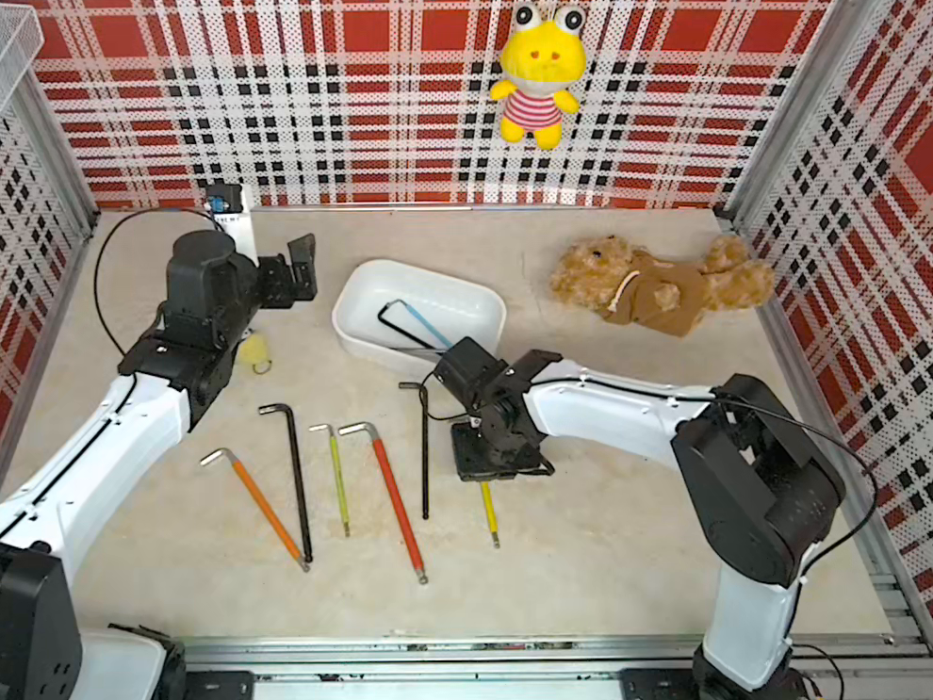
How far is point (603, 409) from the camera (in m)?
0.594
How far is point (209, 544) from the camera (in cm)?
87.5
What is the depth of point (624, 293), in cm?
102.4
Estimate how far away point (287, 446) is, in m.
0.949
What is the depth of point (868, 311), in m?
0.955
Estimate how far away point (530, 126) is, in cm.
103.8
